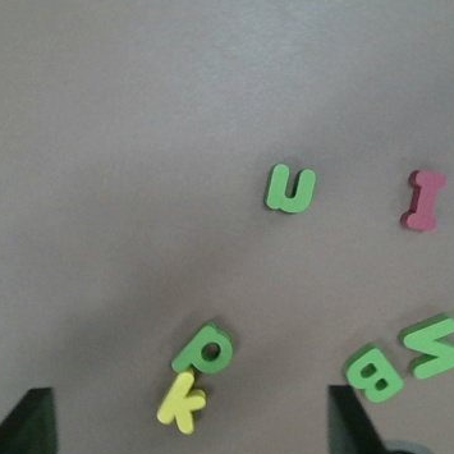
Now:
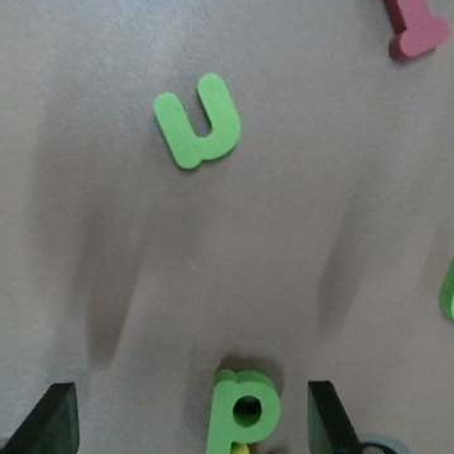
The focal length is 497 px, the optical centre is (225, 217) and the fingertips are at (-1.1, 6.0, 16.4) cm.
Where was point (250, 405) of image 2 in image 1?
[211, 351]
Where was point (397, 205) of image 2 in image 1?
[356, 297]
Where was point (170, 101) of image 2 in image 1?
[284, 170]
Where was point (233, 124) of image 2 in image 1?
[306, 200]
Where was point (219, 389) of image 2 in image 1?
[204, 329]
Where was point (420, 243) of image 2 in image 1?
[354, 324]
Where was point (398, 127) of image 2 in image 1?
[381, 257]
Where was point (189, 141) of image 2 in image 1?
[279, 194]
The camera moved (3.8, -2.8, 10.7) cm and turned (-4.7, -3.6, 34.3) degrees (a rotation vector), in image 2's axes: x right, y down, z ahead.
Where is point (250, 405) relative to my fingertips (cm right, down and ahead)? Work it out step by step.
Same point in image 1: (211, 351)
Lens distortion: small
With the camera's turn undone = (211, 351) rotated by (4.7, 3.6, -34.3) degrees = (306, 287)
Shift in y = 287 - 405 = -118 px
Pixels from centre = 287 - 217 = 70 px
Depth = (focal length × move down - pixels from centre × move ahead) / shift = (497 × (-2.8) - 70 × 10.7) / (-118) = (-1391.6 - 749) / (-118) = -2140.6 / (-118) = 18.1 cm
Right of the camera = (x - centre x) × depth / focal length = (250 - 225) × 18.1 / 497 = 0.9 cm
Down from the camera = (y - centre y) × depth / focal length = (405 - 217) × 18.1 / 497 = 6.8 cm
From the fingertips = (right, down, depth) - fingertips = (0.9, 6.8, 18.1) - (-1.1, 6.0, 16.4) = (2.0, 0.8, 1.7) cm
Between the fingers? no
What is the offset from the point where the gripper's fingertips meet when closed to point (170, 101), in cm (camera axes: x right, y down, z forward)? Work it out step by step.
Same point in image 1: (284, 170)
Lens distortion: small
With the camera's turn undone = (284, 170) rotated by (4.7, 3.6, -34.3) degrees = (265, 95)
Shift in x = 265 - 170 = 95 px
Pixels from centre = 265 - 225 = 40 px
Depth = (focal length × move right - pixels from centre × move ahead) / shift = (497 × 3.8 - 40 × 10.7) / 95 = (1888.6 - 428) / 95 = 1460.6 / 95 = 15.4 cm
Right of the camera = (x - centre x) × depth / focal length = (170 - 225) × 15.4 / 497 = -1.7 cm
Down from the camera = (y - centre y) × depth / focal length = (101 - 217) × 15.4 / 497 = -3.6 cm
From the fingertips = (right, down, depth) - fingertips = (-1.7, -3.6, 15.4) - (-1.1, 6.0, 16.4) = (-0.6, -9.6, -1.0) cm
Between the fingers? no
